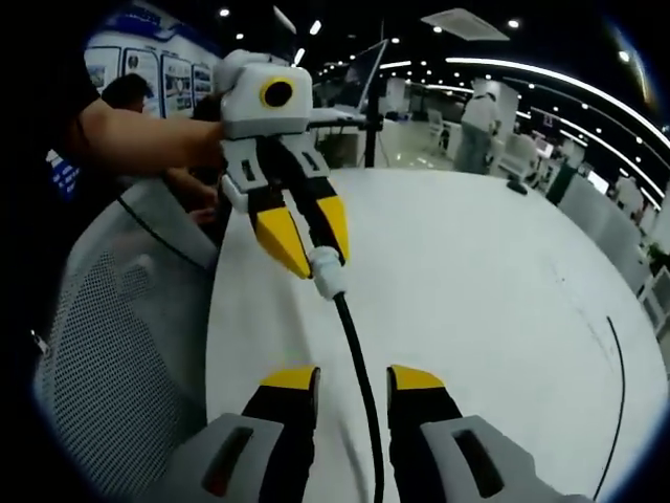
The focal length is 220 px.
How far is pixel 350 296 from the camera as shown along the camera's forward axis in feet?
0.849

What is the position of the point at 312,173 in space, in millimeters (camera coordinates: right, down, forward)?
(-23, -67, 164)

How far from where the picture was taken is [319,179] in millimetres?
165

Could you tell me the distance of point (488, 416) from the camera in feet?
0.467

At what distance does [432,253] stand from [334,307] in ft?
0.602

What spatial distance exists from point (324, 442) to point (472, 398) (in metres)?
0.149

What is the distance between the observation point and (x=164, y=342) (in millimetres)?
154

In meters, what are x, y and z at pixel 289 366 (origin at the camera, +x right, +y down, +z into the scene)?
(-0.050, 0.103, 0.189)

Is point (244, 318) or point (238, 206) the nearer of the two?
point (238, 206)

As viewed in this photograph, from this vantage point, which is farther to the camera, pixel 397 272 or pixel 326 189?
pixel 397 272

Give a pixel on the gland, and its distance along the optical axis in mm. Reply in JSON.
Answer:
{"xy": [326, 272], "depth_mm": 128}

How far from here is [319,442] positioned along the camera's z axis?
136 mm

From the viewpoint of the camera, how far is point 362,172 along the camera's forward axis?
1.868ft

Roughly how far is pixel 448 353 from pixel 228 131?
0.977 ft

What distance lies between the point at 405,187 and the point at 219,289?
463 millimetres

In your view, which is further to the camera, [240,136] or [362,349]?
[362,349]

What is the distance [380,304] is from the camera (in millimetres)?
252

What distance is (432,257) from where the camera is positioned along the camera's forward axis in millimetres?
320

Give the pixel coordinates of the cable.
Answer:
(351, 335)
